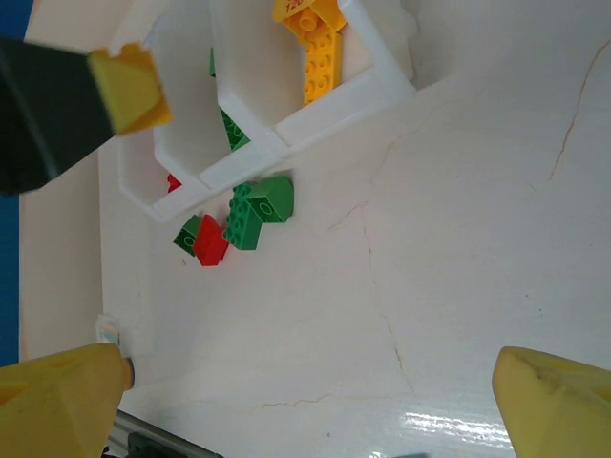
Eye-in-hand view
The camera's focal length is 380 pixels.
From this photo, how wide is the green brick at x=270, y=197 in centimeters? 4.2 centimetres
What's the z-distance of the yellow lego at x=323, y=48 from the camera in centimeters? 30.0 centimetres
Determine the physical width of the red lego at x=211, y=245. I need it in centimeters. 3.6 centimetres
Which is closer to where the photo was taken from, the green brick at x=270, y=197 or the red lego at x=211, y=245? The green brick
